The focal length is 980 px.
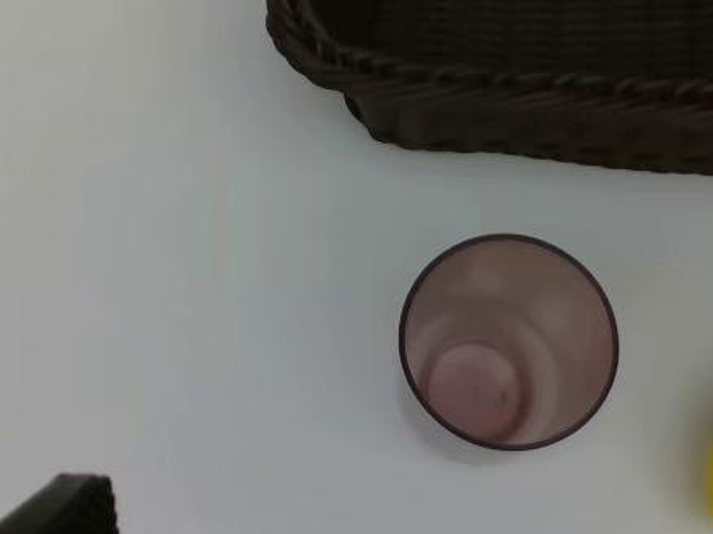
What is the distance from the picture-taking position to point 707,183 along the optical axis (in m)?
0.425

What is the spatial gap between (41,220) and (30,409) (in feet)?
0.260

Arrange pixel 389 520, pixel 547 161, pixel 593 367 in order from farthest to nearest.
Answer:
pixel 547 161
pixel 389 520
pixel 593 367

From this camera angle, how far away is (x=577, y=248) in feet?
1.371

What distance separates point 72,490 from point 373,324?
0.297m

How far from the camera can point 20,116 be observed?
1.430 ft

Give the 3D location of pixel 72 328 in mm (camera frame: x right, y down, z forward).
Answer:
(-115, 25, 408)

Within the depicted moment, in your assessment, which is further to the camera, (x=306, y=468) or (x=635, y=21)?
(x=635, y=21)

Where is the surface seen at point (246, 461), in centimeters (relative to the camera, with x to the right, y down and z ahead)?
(-4.3, 7.6, 39.2)

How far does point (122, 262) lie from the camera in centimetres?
41.6

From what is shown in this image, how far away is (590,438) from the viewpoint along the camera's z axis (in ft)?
1.290

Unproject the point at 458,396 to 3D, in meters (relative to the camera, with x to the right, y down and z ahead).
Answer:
(0.041, 0.052, 0.399)

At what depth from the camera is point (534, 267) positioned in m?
0.336

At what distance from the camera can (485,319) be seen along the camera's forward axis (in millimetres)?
403

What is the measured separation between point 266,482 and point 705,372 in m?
0.183

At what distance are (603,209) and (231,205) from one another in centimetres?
15.9

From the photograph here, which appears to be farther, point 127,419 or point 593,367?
point 127,419

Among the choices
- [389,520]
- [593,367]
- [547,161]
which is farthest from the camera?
[547,161]

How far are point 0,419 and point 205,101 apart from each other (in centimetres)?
15.7

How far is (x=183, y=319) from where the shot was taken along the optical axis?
40.9cm

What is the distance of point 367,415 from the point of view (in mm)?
397

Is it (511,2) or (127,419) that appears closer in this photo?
(127,419)

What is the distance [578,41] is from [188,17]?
6.94 inches
